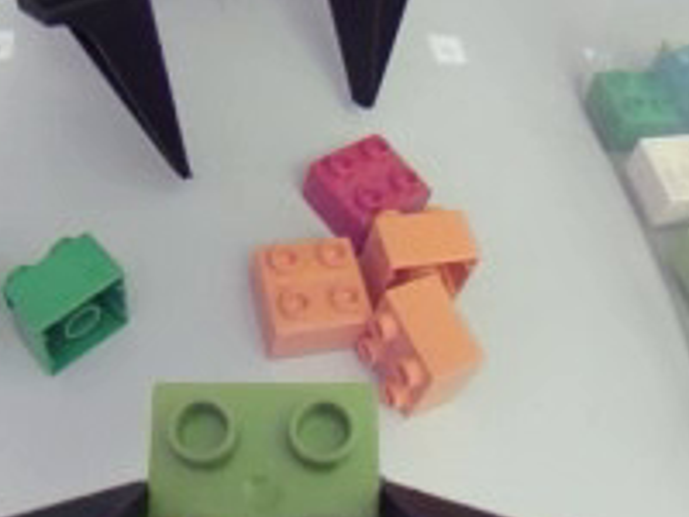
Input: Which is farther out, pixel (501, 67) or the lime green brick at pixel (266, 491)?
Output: pixel (501, 67)
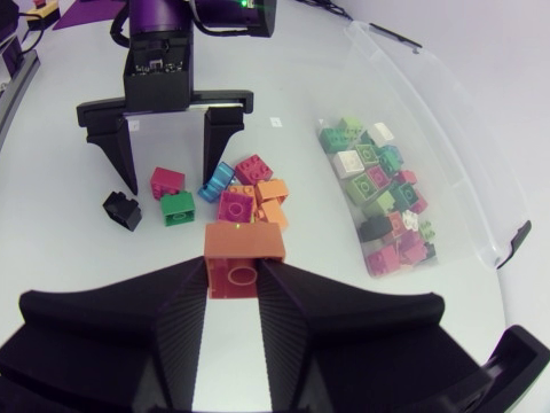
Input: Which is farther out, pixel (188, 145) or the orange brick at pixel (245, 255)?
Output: pixel (188, 145)
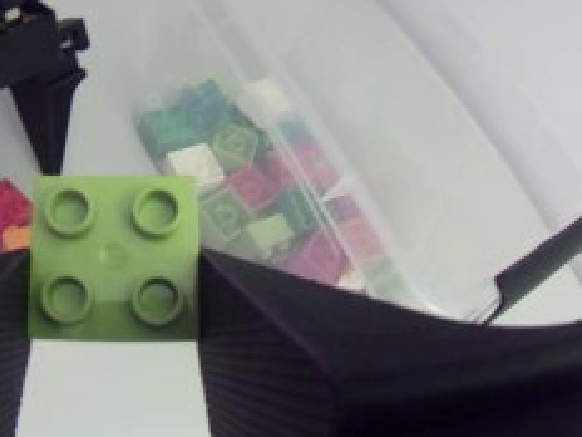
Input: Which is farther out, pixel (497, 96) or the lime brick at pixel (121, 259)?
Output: pixel (497, 96)
